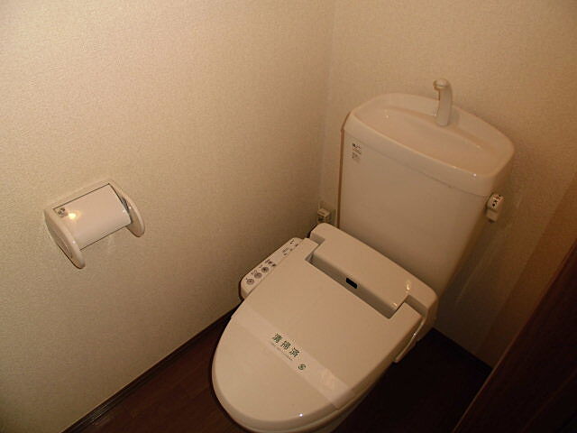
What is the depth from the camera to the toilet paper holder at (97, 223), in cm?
96.3
